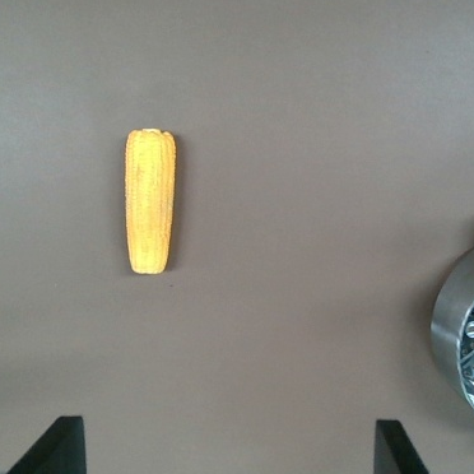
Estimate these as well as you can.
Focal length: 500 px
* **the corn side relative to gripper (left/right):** left
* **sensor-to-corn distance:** 50 centimetres
